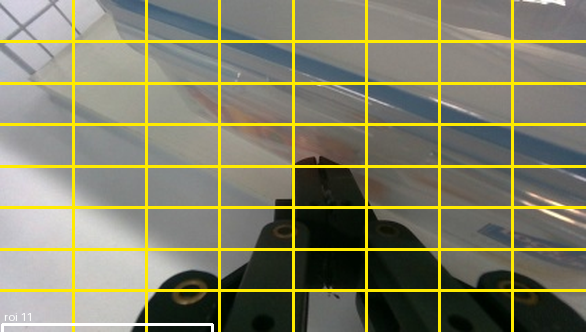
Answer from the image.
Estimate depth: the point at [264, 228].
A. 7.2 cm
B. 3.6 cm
A.

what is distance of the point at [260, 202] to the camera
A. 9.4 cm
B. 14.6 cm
B.

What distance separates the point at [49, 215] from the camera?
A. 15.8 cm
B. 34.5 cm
A.

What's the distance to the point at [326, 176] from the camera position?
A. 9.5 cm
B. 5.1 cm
A.

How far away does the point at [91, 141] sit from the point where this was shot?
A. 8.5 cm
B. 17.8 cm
B.

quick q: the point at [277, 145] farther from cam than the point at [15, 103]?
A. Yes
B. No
B.

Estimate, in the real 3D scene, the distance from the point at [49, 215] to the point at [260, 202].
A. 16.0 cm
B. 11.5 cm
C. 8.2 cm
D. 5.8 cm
B.

